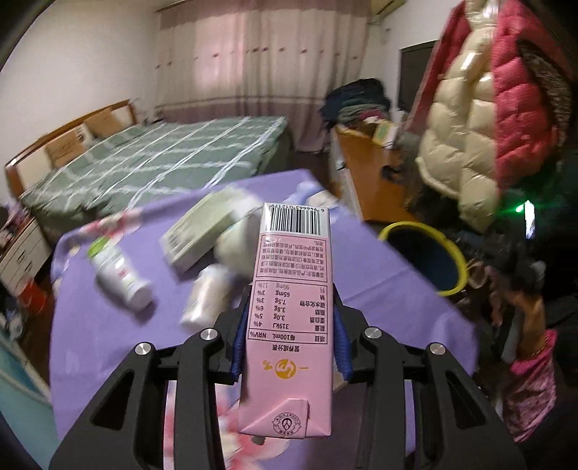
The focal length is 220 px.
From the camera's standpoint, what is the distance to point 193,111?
8.493ft

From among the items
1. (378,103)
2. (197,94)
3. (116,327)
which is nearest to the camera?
(116,327)

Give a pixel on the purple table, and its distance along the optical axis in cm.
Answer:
[108,325], 21.9 cm

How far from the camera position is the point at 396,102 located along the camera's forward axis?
1.373 m

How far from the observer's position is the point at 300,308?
3.68 inches

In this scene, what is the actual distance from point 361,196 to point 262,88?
2.426m

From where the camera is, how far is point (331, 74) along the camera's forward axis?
220.6cm

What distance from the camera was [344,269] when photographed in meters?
0.324

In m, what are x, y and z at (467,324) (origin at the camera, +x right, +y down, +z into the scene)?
(0.264, 0.125, 0.225)

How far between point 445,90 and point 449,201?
12.01 inches

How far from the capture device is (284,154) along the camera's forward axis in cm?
175.9

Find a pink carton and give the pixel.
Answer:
(290,325)

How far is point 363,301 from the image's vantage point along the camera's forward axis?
11.03 inches

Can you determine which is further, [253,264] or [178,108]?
[178,108]

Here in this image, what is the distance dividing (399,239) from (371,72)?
2749 millimetres

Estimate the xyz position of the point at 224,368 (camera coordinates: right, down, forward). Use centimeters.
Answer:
(-2.1, 4.3, 6.3)

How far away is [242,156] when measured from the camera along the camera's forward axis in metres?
1.099

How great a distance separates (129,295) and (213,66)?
318.2 centimetres

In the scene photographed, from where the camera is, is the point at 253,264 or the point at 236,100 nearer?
the point at 253,264
